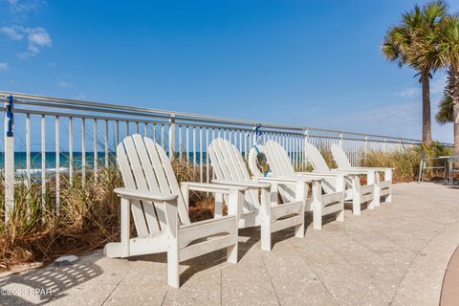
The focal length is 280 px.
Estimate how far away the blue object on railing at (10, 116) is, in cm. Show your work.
Edge pixels: (10, 95), (9, 136)
Physical size ≈ 34.2 cm
Size in pixels = √((10 - 9)² + (136 - 95)²) = 41 px
Distance from the camera = focal length · physical size / size in pixels = 280 · 34.2 / 41 = 233.6 cm
